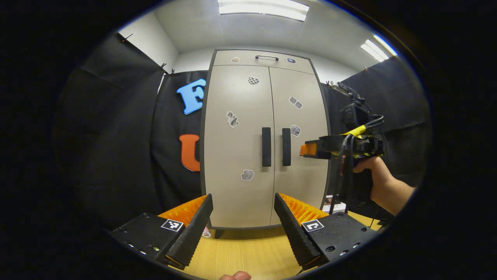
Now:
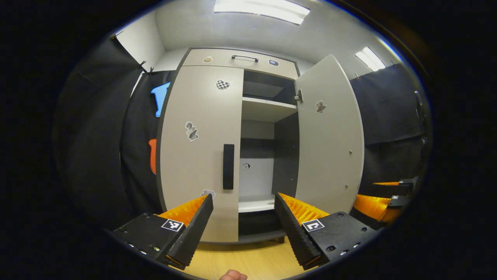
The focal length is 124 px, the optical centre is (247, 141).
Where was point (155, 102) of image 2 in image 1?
[183, 101]
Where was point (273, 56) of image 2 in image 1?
[289, 54]
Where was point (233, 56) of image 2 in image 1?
[256, 56]
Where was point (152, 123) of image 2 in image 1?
[181, 120]
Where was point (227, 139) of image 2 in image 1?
[264, 124]
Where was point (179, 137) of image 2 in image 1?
[222, 124]
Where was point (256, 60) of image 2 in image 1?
[276, 58]
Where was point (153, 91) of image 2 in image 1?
[178, 90]
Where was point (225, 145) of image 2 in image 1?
[263, 128]
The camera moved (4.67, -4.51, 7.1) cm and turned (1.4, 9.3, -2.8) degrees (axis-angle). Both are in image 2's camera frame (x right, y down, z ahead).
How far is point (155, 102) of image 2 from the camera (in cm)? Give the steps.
Match in image 1: (183, 101)
Lens distortion: too large to triangulate
Depth ≈ 66.0 cm
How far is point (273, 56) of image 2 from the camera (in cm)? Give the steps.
Match in image 1: (289, 54)
Lens distortion: too large to triangulate
Depth ≈ 44.1 cm
